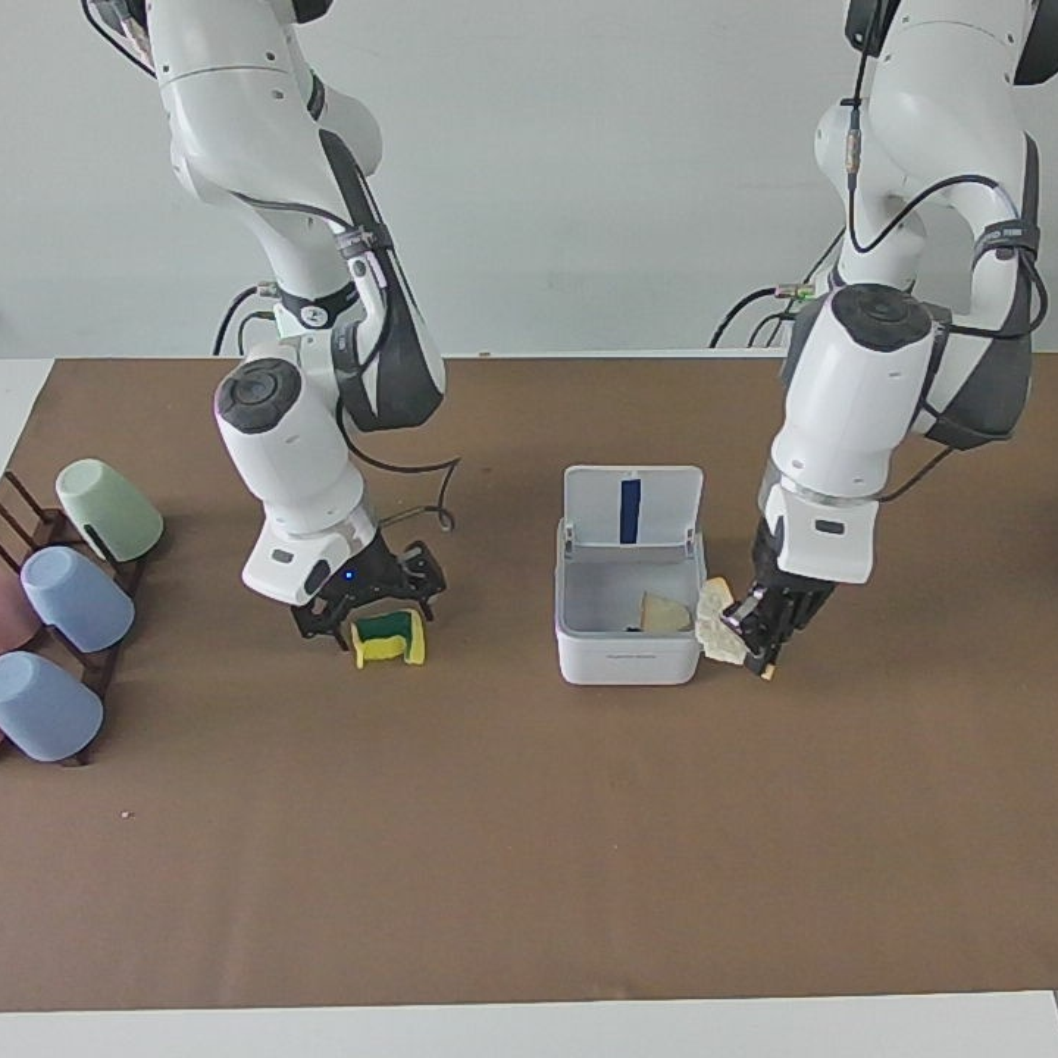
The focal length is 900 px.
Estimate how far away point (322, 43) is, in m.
1.501
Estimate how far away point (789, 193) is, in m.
1.769
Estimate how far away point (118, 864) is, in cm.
84.1
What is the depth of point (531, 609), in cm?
100.8
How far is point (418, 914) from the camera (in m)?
0.820
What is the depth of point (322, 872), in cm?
84.1
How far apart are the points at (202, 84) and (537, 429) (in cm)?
55.7
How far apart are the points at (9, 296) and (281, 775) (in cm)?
153.5
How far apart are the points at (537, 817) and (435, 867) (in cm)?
10.4
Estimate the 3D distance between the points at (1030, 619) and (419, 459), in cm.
74.6
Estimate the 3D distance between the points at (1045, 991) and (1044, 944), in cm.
4.0
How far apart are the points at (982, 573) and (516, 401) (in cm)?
61.7
